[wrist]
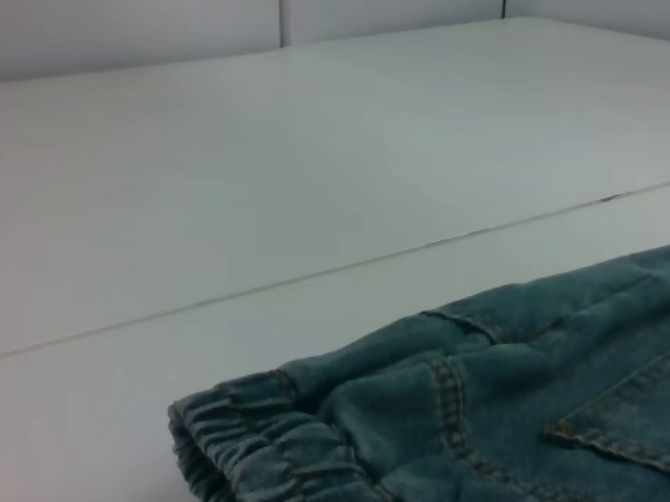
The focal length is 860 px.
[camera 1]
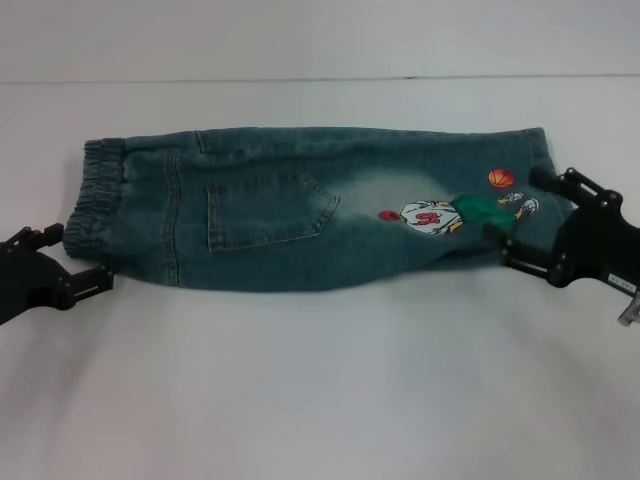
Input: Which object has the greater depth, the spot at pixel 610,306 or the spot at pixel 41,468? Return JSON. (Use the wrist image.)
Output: {"value": "spot at pixel 610,306"}
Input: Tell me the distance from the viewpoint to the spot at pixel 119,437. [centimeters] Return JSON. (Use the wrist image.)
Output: {"value_cm": 33.0}
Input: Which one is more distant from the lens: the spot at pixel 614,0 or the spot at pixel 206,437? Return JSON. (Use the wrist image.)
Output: {"value": "spot at pixel 614,0"}
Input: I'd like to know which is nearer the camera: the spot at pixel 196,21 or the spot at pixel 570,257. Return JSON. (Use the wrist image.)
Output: {"value": "spot at pixel 570,257"}
